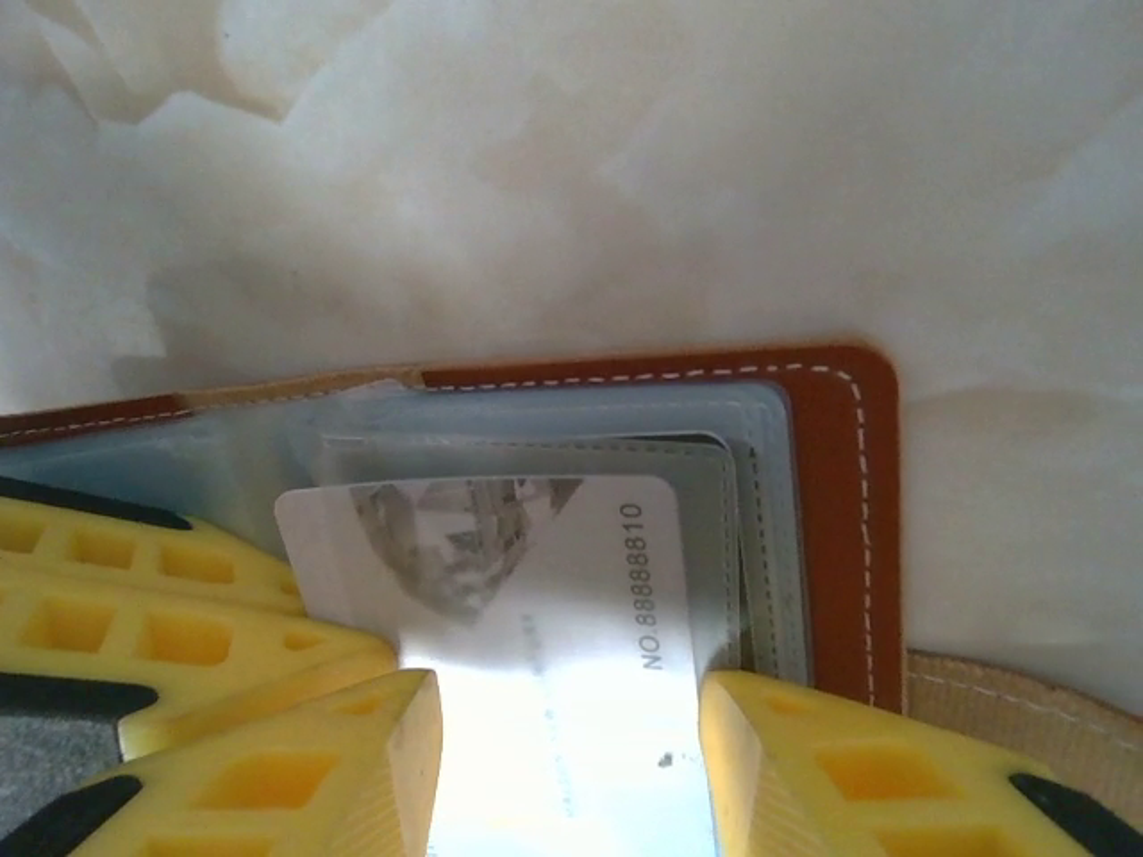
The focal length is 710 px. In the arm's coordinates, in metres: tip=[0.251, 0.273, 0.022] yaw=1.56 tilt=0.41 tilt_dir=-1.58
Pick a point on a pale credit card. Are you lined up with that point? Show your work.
Pale credit card: at (536, 572)
Going straight down, the gripper lands at: (588, 680)
Error right in the picture ≈ -0.007 m
Error up in the picture ≈ 0.017 m
Picture right, in the arm's axes = (cos(yaw), sin(yaw)) = (cos(1.56), sin(1.56)) = (0.011, 1.000)
Picture up, in the arm's axes = (-sin(yaw), cos(yaw)) = (-1.000, 0.011)
Move = error right · picture right + error up · picture up = -0.007 · (0.011, 1.000) + 0.017 · (-1.000, 0.011) = (-0.017, -0.007) m
Target = tip + move = (0.251, 0.273) + (-0.017, -0.007) = (0.234, 0.266) m
Length of the move = √((-0.017)² + (-0.007)²) = 0.018 m
Lined up (within 0.02 m)? 0.018 < 0.02, so yes
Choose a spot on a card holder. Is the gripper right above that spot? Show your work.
Card holder: at (840, 518)
Going straight down, the gripper lands at: (588, 680)
Error right in the picture ≈ 0.028 m
Error up in the picture ≈ 0.028 m
Picture right, in the arm's axes = (cos(yaw), sin(yaw)) = (cos(1.56), sin(1.56)) = (0.011, 1.000)
Picture up, in the arm's axes = (-sin(yaw), cos(yaw)) = (-1.000, 0.011)
Move = error right · picture right + error up · picture up = 0.028 · (0.011, 1.000) + 0.028 · (-1.000, 0.011) = (-0.028, 0.028) m
Target = tip + move = (0.251, 0.273) + (-0.028, 0.028) = (0.223, 0.301) m
Length of the move = √((-0.028)² + 0.028²) = 0.040 m
Lined up (within 0.02 m)? 0.040 ≥ 0.02, so no
